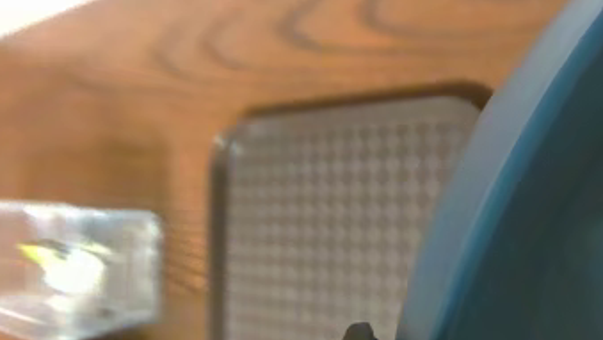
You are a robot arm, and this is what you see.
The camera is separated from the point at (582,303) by 0.112 m.
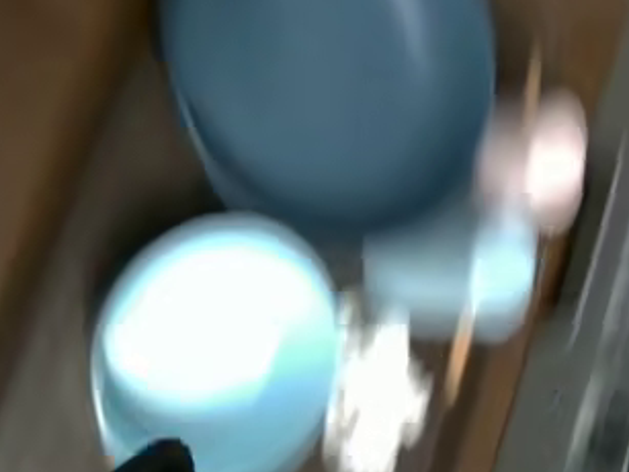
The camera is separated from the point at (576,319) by 0.482 m.
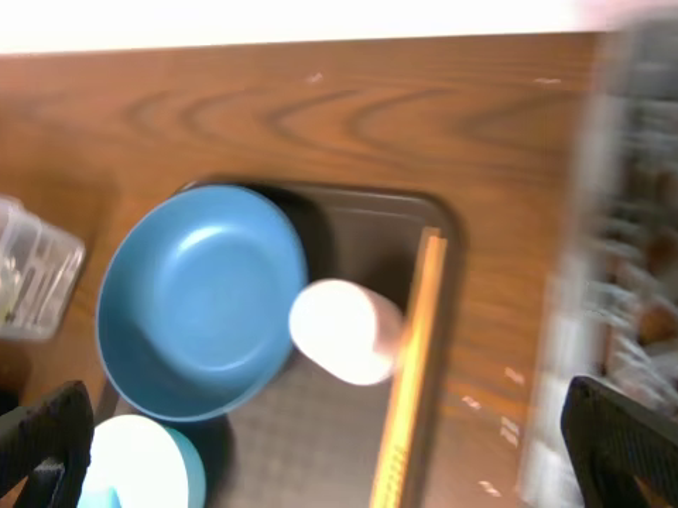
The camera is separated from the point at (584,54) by 0.403 m.
